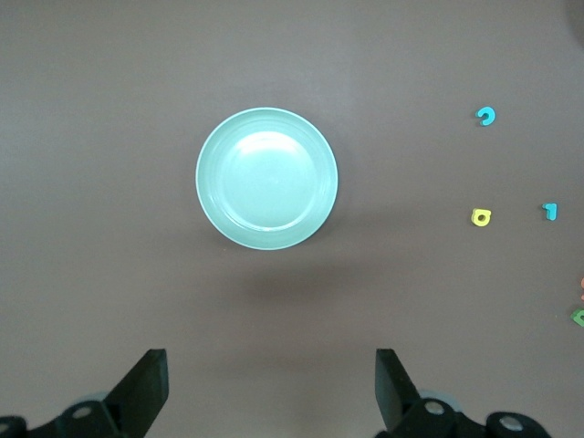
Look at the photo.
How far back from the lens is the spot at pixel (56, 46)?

484 mm

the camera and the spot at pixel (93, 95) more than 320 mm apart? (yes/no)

yes

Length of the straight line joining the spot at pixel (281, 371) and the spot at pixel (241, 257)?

203 mm

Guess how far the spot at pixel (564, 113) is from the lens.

498 mm

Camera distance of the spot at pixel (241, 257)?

540 mm

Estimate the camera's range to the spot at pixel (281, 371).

576 mm

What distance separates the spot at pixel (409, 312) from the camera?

556 mm

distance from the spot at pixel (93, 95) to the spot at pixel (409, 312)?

569 mm

